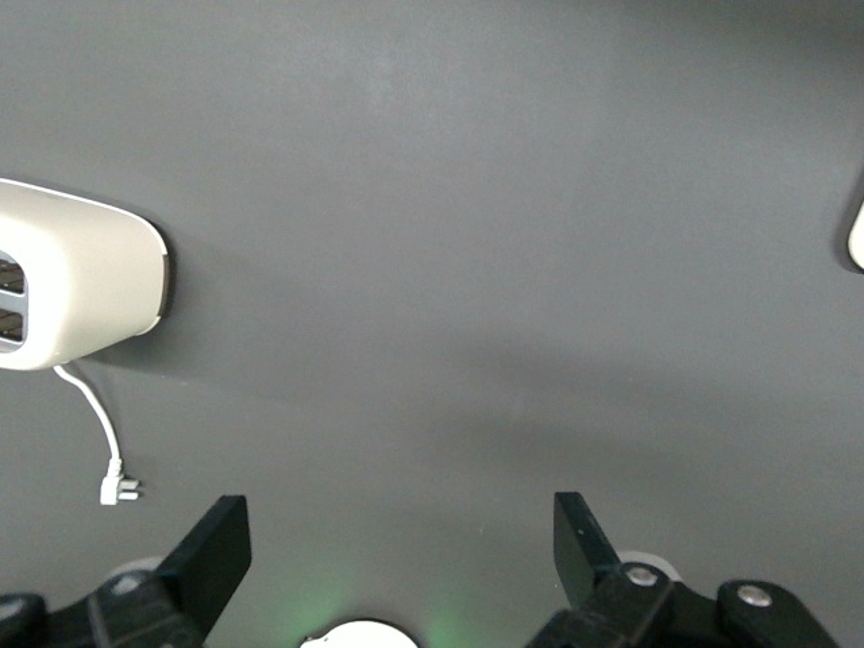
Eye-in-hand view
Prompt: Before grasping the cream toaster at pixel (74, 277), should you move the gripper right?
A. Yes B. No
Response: B

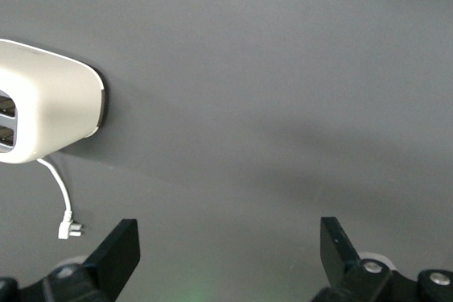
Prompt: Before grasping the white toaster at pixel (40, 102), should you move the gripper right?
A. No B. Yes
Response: A

